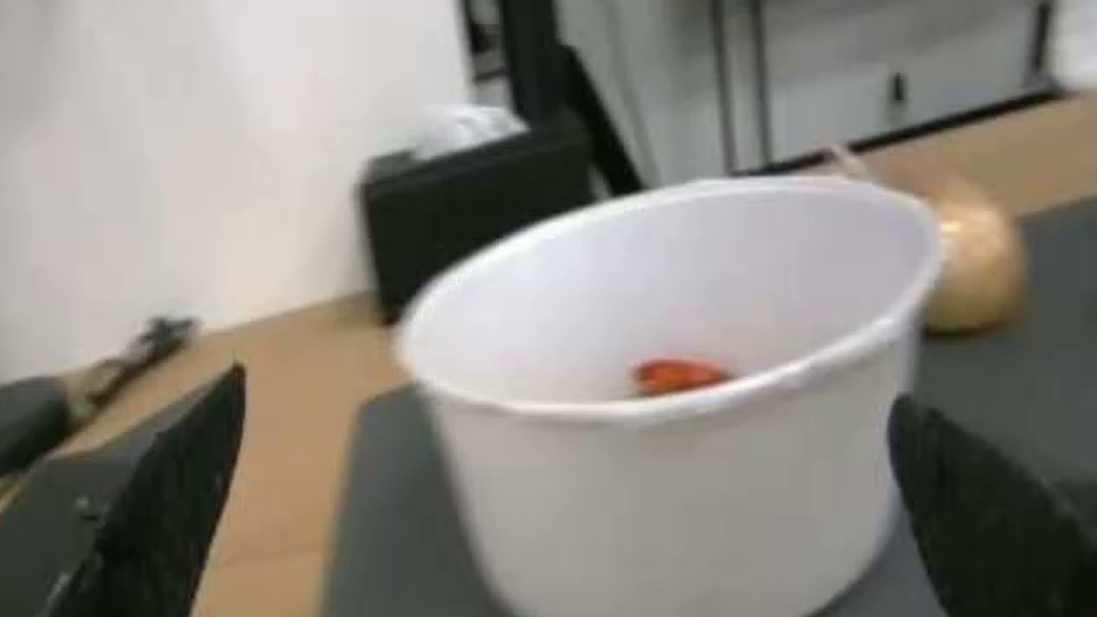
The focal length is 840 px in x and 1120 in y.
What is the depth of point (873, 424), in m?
0.29
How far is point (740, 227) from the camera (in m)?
0.45
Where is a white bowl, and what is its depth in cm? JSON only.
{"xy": [686, 524], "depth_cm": 28.7}
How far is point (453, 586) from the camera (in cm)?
39.4
